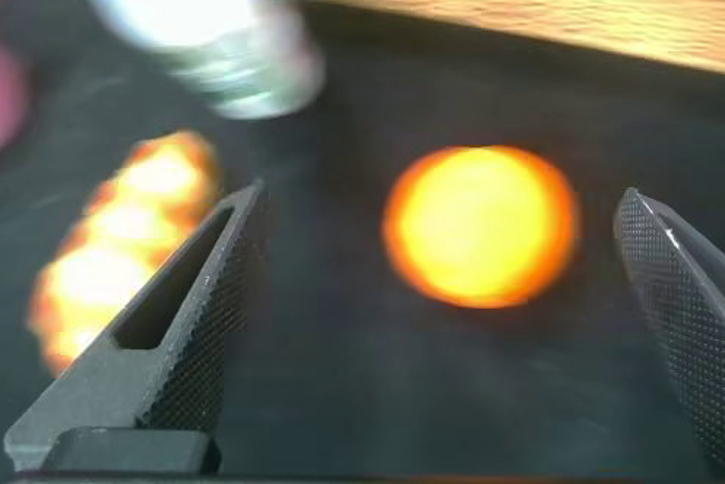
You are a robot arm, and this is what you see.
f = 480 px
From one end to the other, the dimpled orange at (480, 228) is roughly 0.103m.
